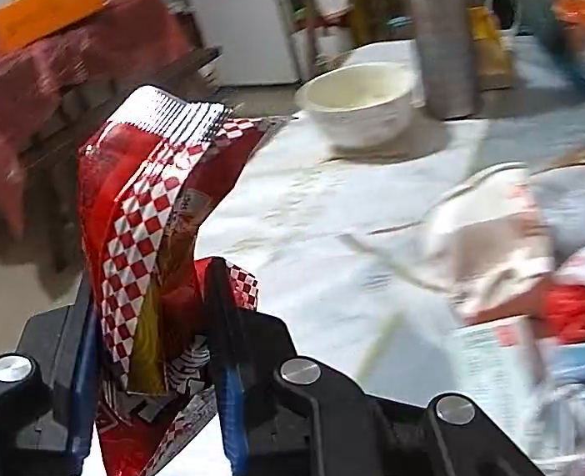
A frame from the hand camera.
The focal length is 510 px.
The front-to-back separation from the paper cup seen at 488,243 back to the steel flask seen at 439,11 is 6.0 in.
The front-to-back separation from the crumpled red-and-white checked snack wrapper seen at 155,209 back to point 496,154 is 12.6 in.
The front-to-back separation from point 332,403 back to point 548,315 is 6.7 in.
